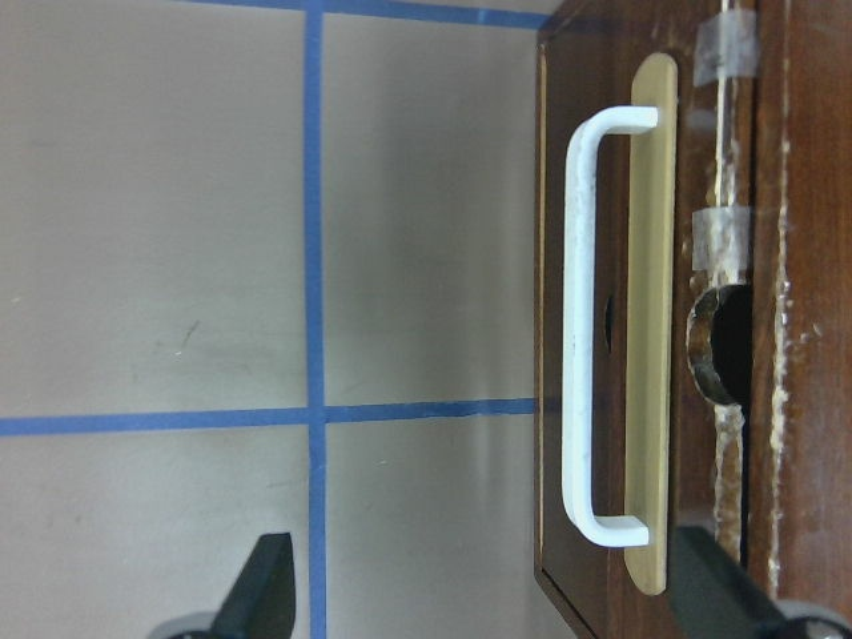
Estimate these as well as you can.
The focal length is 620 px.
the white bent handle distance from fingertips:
99mm.
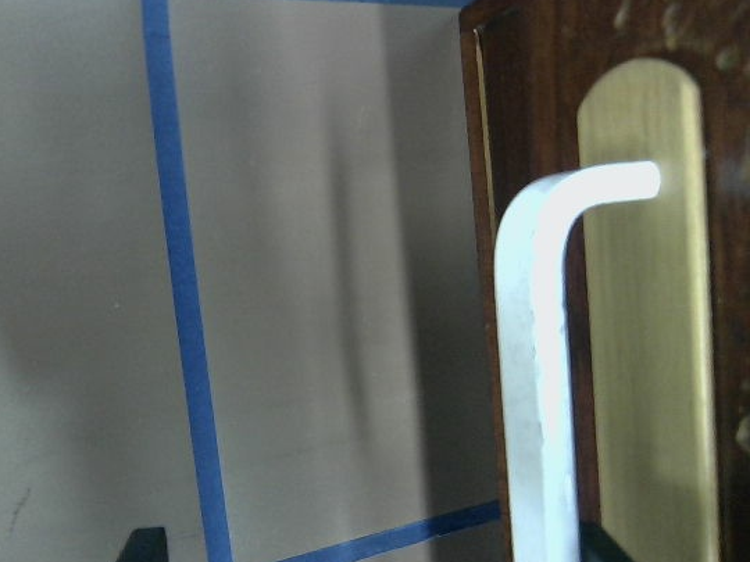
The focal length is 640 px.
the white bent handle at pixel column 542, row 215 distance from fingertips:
89mm.
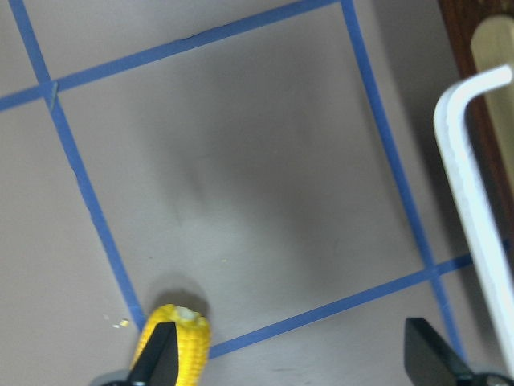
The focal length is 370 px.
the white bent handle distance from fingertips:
96mm.
